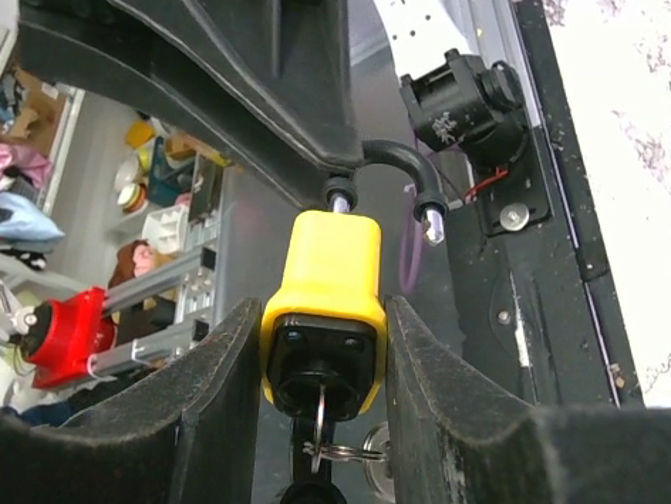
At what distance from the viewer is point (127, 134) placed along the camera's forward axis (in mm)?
2811

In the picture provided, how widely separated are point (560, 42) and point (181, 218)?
1623 mm

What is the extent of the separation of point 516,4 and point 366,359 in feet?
2.19

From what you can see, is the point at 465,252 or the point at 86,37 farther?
the point at 465,252

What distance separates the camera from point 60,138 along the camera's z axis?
2.08 m

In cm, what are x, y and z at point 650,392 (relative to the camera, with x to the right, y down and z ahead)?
(24.3, 10.8, 42.4)

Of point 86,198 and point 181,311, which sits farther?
point 86,198

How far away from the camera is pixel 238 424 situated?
104mm

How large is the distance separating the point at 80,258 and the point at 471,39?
6.981 feet

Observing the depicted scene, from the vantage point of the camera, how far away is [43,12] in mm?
179

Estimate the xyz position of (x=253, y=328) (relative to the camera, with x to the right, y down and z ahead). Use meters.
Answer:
(-0.017, 0.016, 0.121)

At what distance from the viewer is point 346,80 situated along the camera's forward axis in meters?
0.18

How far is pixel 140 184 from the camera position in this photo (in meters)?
2.41

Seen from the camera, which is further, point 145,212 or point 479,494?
point 145,212

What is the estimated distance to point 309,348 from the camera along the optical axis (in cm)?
12.2

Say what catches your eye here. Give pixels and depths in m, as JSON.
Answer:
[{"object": "shackle", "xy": [390, 153], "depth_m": 0.176}]

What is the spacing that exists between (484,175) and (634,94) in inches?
6.37

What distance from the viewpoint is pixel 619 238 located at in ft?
1.58
